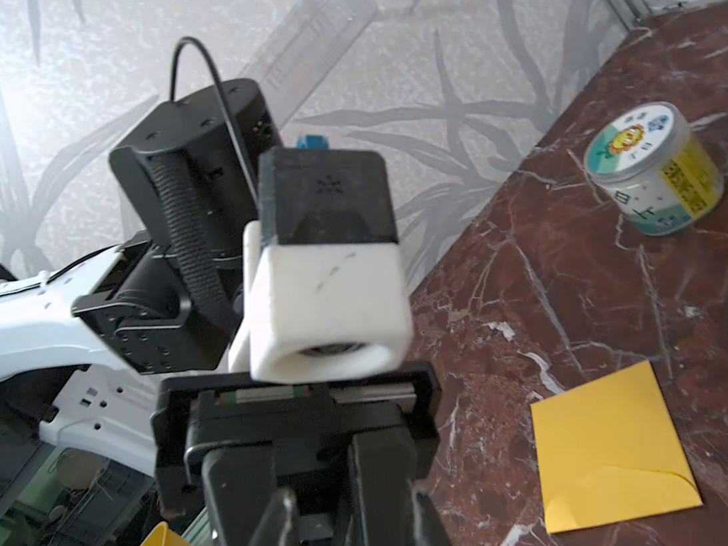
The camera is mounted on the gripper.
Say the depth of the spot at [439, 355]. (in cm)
59.5
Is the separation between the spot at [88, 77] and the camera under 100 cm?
Yep
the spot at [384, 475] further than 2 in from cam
Yep
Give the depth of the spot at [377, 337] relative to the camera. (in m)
0.090
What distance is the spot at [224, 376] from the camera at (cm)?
15.4
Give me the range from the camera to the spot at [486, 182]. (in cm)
76.3
